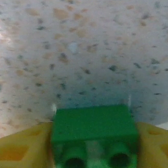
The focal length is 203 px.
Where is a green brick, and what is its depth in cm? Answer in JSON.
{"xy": [95, 135], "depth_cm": 7.3}
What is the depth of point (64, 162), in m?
0.070
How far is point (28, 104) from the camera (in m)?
0.086
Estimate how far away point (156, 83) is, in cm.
8.8
